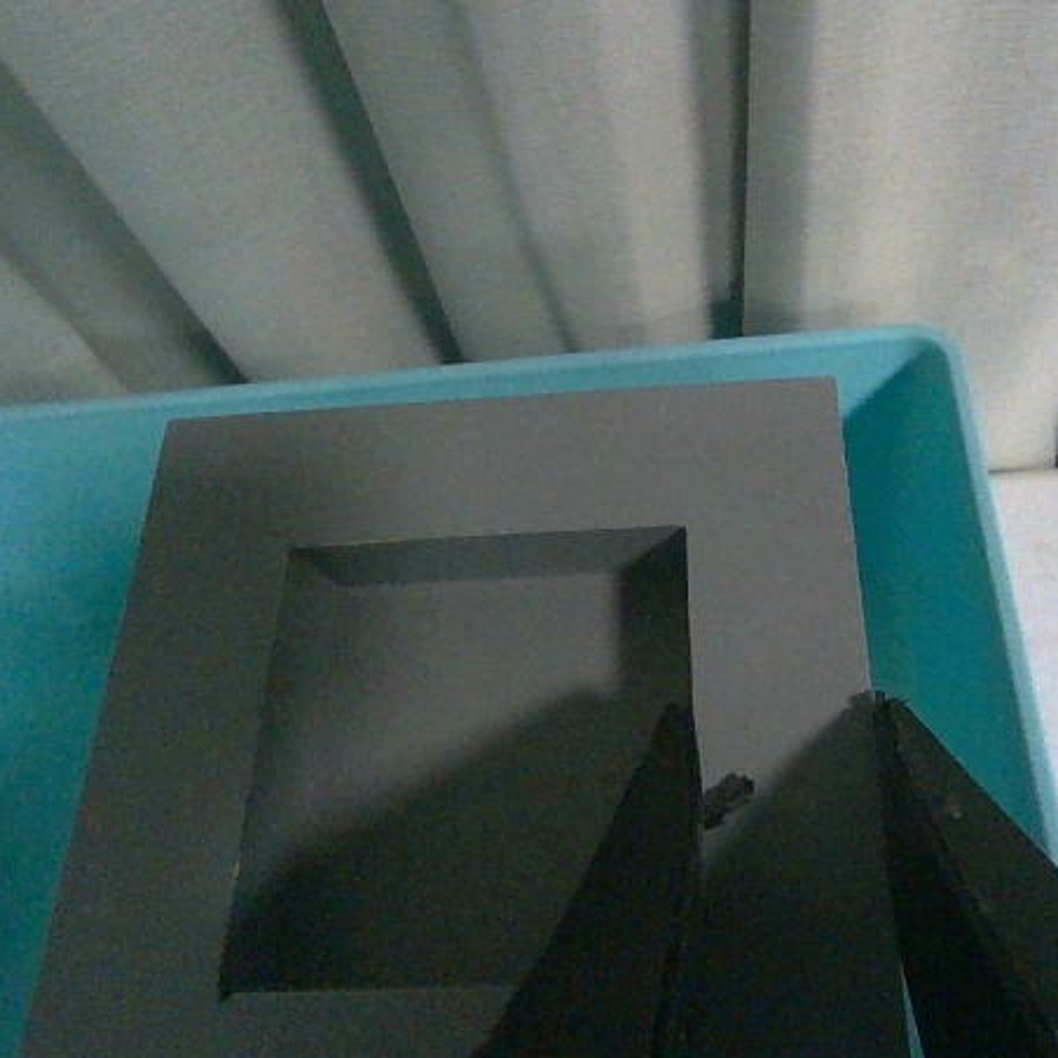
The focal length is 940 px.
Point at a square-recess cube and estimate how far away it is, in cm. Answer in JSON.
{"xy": [417, 623], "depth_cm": 11.2}
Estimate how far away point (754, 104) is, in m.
0.206
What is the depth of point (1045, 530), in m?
0.313
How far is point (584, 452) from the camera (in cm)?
10.8
